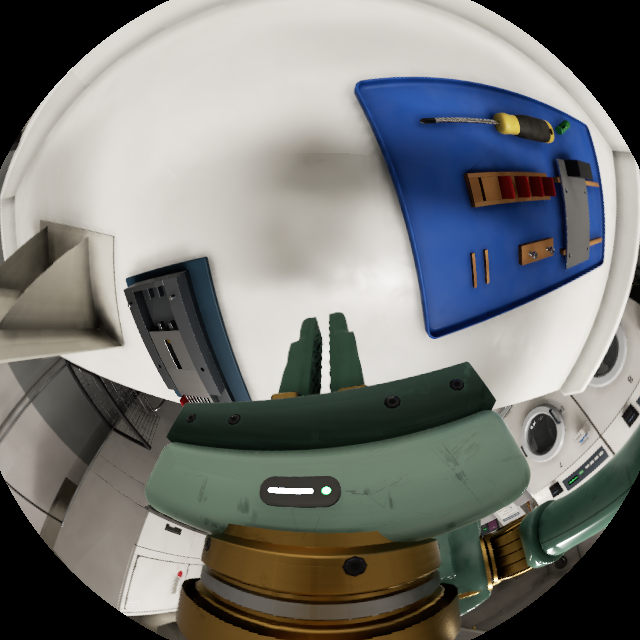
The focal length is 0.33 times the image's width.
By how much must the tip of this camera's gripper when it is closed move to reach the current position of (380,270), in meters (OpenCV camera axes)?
(0.055, -0.053, 0.046)

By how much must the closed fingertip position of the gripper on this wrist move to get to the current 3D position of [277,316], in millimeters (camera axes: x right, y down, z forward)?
(-50, -9, 74)

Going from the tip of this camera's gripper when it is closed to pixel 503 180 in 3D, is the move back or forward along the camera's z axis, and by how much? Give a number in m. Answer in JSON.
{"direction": "back", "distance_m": 0.029}

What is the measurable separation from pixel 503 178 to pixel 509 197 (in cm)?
2.1

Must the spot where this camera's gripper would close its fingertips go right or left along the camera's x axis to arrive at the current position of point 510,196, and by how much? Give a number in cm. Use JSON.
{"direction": "right", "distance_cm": 18.6}

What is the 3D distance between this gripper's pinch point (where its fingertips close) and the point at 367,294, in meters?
0.079

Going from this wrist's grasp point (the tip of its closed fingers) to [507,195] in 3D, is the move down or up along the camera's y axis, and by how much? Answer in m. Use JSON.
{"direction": "up", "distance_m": 0.131}

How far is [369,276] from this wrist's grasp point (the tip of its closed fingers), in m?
0.082

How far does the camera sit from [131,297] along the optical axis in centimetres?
18.6

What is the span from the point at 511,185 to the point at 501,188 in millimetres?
17

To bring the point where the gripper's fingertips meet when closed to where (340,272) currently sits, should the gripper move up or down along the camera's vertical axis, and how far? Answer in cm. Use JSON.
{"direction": "up", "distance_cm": 5.1}

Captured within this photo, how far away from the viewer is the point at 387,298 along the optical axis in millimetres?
212

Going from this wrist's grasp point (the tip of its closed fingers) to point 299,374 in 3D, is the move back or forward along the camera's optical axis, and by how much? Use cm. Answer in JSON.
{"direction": "back", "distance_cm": 5.7}

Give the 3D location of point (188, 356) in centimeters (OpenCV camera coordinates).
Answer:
(-15.8, 4.4, 22.0)

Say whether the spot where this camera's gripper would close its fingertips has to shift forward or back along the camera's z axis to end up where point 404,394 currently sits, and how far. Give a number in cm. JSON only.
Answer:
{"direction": "back", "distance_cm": 9.6}

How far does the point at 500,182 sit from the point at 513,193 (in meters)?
0.020

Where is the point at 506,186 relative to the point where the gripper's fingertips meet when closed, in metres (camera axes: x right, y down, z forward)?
(0.183, -0.139, -0.029)

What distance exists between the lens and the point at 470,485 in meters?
0.027

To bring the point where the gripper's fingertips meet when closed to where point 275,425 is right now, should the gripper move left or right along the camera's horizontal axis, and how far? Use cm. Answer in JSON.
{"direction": "left", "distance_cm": 1.7}

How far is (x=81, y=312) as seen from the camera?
0.197 meters
